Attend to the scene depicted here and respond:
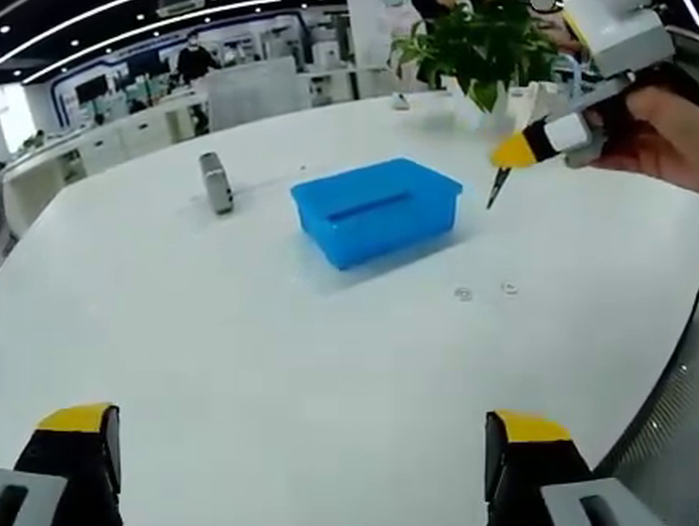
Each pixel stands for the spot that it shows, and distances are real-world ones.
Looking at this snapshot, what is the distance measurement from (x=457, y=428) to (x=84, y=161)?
9.304 feet

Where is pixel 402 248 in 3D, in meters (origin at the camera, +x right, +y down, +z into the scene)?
(0.058, -0.015, 0.365)

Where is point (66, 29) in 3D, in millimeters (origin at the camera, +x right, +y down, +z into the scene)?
(-3963, -3385, 2691)

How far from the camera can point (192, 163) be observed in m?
0.722

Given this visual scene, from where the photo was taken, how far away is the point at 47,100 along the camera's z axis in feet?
11.474

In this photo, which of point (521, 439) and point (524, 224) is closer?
point (521, 439)

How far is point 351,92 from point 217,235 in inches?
149.71

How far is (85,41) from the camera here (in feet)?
10.444

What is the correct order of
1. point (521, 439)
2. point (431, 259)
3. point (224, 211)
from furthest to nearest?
point (224, 211) > point (431, 259) > point (521, 439)

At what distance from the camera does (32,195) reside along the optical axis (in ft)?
6.503

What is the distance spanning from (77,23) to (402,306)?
5.683 meters

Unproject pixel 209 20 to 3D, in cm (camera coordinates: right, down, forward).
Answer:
(-204.0, -375.5, 391.2)

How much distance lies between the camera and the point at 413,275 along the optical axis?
32.8cm

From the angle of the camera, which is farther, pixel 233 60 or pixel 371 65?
pixel 233 60

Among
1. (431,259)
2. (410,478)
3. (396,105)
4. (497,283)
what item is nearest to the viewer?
(410,478)

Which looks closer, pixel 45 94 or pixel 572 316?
pixel 572 316

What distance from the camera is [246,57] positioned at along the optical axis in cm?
437.1

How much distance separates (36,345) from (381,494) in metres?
0.397

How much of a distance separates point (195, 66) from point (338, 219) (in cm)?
478.0

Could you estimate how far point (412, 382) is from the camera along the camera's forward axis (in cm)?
23.2

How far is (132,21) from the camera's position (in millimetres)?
3387

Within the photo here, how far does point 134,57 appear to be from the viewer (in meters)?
3.782

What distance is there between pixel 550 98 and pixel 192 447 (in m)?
0.770
